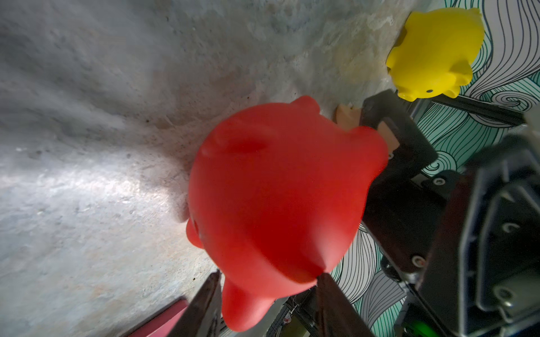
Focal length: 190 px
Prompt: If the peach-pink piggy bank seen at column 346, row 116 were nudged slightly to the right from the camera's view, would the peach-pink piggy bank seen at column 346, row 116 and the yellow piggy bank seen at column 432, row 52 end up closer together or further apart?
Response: closer together

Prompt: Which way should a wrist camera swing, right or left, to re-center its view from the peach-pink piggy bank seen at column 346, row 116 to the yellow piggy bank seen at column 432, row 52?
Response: right

